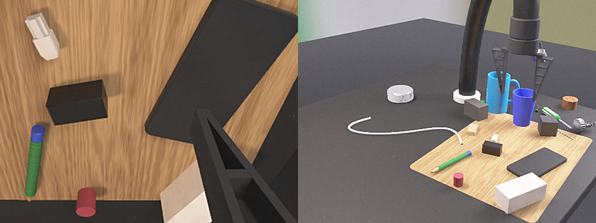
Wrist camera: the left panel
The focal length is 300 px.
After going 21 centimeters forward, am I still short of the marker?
no
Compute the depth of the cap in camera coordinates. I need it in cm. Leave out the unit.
33.8
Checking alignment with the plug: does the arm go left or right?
left
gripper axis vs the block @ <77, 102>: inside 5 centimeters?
no
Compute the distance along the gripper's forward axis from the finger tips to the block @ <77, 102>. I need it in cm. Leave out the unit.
9.7
